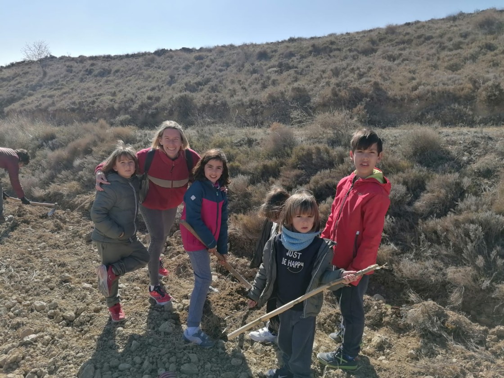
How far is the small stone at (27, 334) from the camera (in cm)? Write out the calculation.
Opposite edges: (20, 336), (33, 330)
Physical size ≈ 15.3 cm
Apparent size = √((33 − 20)² + (336 − 330)²) = 14 px
Focal length ≈ 340 px
Depth = focal length × physical size ÷ apparent size = 340 × 15.3 ÷ 14 = 371.6 cm
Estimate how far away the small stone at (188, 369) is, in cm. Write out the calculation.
Opposite edges: (180, 369), (198, 369)
Physical size ≈ 16.1 cm
Apparent size = 198 − 180 = 18 px
Depth = focal length × physical size ÷ apparent size = 340 × 16.1 ÷ 18 = 304.1 cm
